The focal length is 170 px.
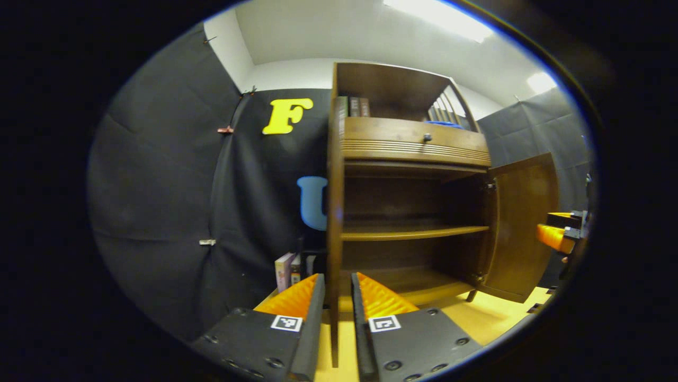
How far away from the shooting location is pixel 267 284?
2.560 ft

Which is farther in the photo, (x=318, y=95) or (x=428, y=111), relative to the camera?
(x=318, y=95)

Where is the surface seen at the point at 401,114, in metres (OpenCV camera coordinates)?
(0.394, -0.536, 0.868)

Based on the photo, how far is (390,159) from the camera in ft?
1.49

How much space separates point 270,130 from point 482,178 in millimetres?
1105

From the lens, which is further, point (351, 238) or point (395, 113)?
point (395, 113)

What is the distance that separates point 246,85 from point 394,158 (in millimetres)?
1408

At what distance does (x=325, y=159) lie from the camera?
89.7 cm

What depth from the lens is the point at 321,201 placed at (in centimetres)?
86.7

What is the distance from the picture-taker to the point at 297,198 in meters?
0.86

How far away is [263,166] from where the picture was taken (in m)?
0.87

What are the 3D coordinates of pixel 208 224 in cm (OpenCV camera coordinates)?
(-66.0, 18.1, 68.6)

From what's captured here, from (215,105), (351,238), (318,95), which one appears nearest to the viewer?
(351,238)

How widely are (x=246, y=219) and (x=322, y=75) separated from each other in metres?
1.30

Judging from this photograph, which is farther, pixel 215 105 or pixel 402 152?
pixel 215 105

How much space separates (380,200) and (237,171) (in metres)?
0.79

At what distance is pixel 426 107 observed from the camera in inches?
33.13

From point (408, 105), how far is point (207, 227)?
1.39m

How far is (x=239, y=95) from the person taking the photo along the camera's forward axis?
35.24 inches

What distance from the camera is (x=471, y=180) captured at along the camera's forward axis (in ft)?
1.78

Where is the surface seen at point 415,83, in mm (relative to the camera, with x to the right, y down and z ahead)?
(412, -651, 634)

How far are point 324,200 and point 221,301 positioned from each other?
920mm

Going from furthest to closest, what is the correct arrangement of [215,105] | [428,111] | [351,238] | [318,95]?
[318,95] → [428,111] → [215,105] → [351,238]
